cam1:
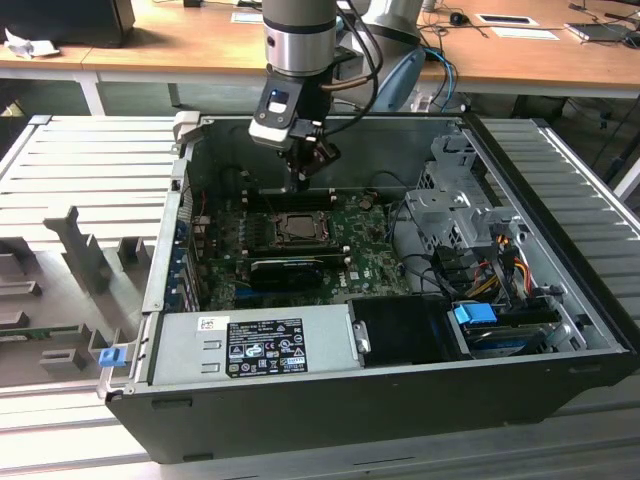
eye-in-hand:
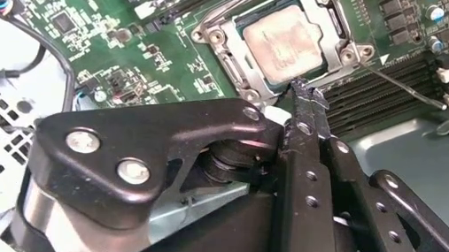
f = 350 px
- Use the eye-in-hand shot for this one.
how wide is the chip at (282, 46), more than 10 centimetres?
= nope
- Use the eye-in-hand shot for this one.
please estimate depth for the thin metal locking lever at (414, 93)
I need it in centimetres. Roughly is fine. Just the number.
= 24
